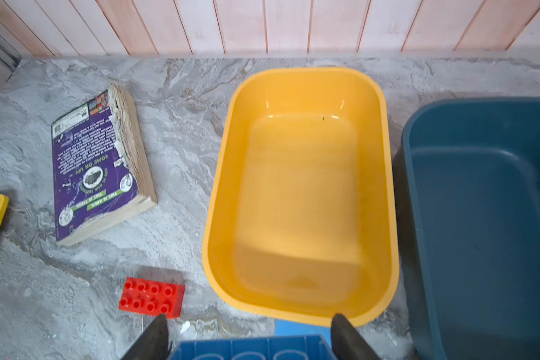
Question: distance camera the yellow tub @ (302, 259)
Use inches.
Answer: 10.0 in

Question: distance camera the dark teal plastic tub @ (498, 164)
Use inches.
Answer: 10.1 in

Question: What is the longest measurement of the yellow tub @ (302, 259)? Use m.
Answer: 0.248 m

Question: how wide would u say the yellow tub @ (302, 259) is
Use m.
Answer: 0.162 m

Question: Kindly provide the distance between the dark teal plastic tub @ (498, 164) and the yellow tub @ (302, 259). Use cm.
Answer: 23.8 cm

